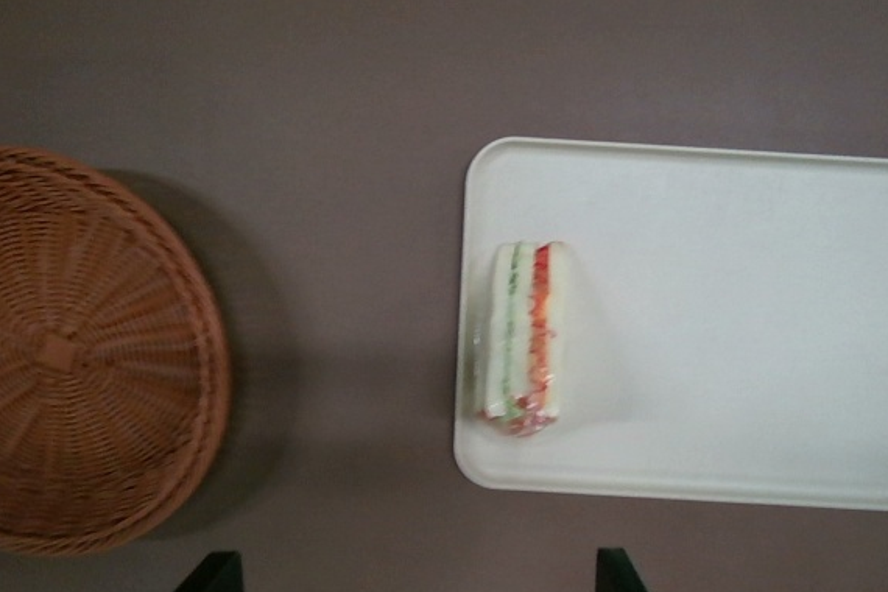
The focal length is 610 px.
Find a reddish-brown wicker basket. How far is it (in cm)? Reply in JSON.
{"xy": [84, 396], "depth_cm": 47.1}
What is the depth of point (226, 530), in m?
0.506
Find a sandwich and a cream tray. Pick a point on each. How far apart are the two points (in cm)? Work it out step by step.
Sandwich: at (524, 337), depth ≈ 42.7 cm
Cream tray: at (761, 315), depth ≈ 46.2 cm
Offset in the image plane ≈ 18.4 cm
Depth offset = 46.2 - 42.7 = 3.5 cm
Total distance = √(offset in the image plane² + depth offset²) = √(18.4² + 3.5²) = 18.7 cm
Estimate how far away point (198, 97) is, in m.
0.447
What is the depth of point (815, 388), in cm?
47.1
